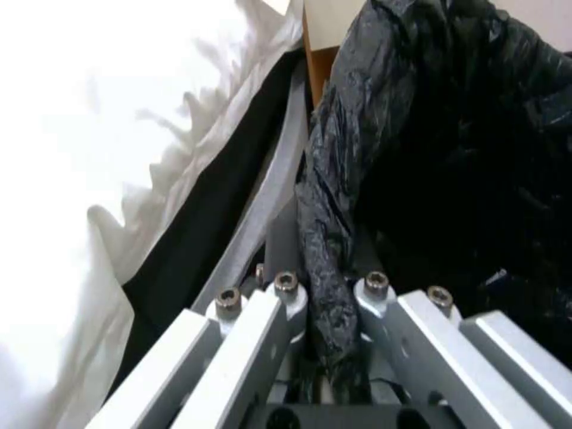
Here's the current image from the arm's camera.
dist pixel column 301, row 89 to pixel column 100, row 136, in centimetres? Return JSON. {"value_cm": 73.5}
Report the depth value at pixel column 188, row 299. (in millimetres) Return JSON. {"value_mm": 474}
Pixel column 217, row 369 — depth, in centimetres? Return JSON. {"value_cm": 7.0}
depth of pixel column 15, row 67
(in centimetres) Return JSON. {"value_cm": 21.6}
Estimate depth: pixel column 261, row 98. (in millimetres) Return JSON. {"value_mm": 683}
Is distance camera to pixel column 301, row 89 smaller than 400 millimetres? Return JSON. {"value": false}
